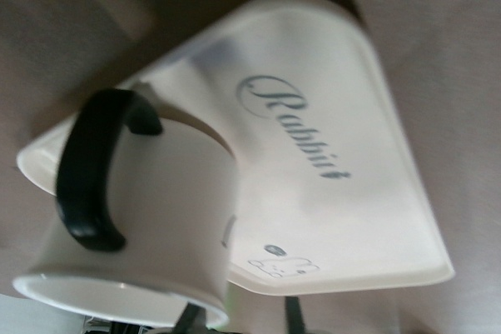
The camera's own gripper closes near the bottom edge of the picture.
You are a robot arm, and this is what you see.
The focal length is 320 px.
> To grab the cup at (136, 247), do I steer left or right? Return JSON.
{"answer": "left"}
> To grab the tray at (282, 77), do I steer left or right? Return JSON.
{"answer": "right"}
